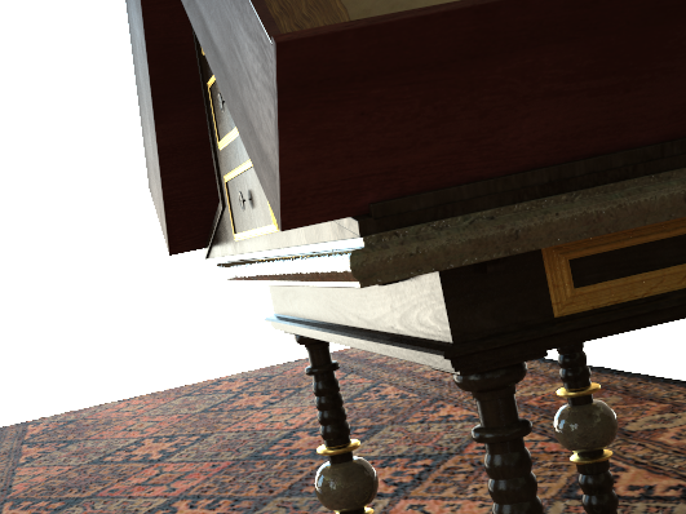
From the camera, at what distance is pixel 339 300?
215 cm

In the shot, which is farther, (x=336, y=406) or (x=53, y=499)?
(x=53, y=499)

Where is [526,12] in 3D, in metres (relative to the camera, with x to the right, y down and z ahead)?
(0.20, -0.27, 1.31)

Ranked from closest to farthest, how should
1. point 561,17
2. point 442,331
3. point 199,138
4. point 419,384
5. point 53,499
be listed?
point 561,17 < point 442,331 < point 199,138 < point 53,499 < point 419,384

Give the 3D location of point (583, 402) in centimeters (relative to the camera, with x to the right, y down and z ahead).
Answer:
(60, 36, 292)

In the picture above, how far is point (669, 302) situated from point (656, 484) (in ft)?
9.58

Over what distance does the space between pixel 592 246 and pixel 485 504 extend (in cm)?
306

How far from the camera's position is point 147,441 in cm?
768

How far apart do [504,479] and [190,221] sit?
1389 millimetres

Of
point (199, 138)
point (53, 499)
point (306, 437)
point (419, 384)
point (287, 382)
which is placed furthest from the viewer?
point (287, 382)

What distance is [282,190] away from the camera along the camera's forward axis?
1366 mm

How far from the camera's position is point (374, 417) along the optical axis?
272 inches

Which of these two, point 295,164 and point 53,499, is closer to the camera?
point 295,164

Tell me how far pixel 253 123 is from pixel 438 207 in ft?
0.82

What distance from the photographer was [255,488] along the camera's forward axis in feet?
18.2

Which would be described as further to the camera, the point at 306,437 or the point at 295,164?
the point at 306,437

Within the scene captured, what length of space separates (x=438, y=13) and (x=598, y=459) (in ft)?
6.18

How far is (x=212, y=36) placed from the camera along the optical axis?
5.23 feet

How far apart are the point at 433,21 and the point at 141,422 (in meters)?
7.66

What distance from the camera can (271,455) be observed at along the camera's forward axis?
250 inches

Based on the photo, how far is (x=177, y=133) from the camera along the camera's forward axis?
8.57ft

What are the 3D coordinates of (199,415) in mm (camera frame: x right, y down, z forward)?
(-1064, 1175, 8414)

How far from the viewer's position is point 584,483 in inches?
115
